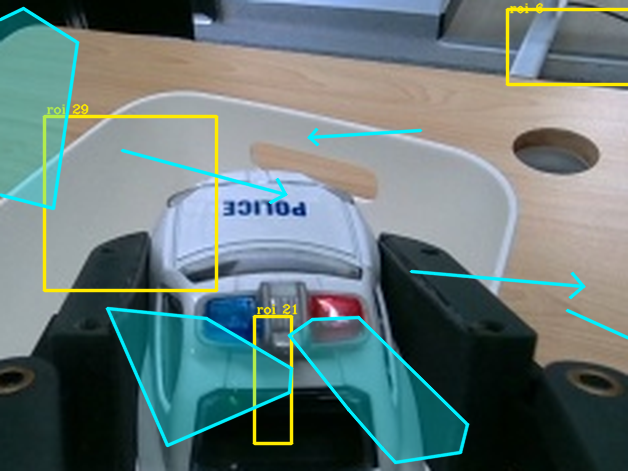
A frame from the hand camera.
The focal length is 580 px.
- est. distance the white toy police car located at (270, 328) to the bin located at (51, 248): 0.232 meters
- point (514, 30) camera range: 1.808 meters
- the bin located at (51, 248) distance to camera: 0.272 meters
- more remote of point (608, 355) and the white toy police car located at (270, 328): Point (608, 355)
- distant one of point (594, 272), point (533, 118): Point (533, 118)
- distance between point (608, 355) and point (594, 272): 0.053 meters
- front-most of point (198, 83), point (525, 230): Point (525, 230)
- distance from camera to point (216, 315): 0.078 meters
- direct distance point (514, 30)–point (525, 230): 1.632 meters
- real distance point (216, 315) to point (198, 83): 0.449 meters
